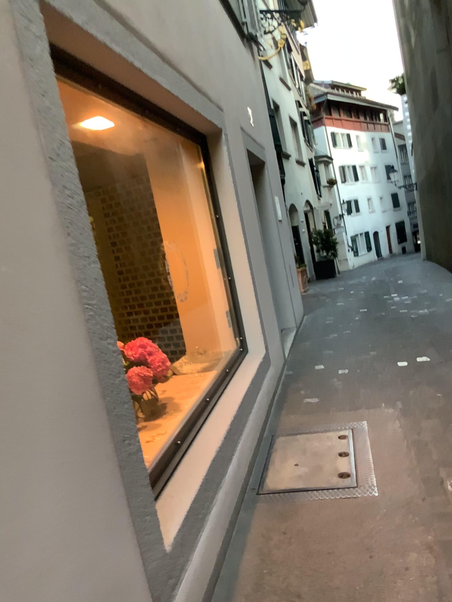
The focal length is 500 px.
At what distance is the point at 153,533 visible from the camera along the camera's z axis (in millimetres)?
1505

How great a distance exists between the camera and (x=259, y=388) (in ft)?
11.2

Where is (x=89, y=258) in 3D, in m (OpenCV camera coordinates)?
(-0.39, -0.10, 1.42)

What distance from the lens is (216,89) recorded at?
3.81 meters

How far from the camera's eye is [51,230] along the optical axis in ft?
4.13

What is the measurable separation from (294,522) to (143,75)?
6.91 feet

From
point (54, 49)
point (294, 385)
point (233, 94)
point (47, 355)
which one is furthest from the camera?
point (233, 94)

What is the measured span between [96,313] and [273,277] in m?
3.59

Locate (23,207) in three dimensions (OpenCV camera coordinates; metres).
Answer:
(-0.46, -0.20, 1.15)

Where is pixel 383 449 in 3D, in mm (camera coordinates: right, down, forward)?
(873, 851, 2742)

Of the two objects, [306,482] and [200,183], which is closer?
[306,482]

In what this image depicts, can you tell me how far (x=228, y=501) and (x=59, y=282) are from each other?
148 cm

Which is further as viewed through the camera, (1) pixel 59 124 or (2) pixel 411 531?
(2) pixel 411 531

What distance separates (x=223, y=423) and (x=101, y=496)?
4.58ft

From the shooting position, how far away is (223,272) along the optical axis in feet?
12.8

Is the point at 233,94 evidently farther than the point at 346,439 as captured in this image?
Yes

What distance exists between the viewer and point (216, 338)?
3.92 m

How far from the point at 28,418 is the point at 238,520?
61.4 inches

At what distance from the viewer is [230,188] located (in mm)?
3822

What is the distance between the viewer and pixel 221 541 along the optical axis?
2129mm

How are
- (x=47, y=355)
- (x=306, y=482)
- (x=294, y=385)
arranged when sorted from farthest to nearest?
1. (x=294, y=385)
2. (x=306, y=482)
3. (x=47, y=355)

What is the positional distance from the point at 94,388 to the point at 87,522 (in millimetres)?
327

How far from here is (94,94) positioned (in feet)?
6.71
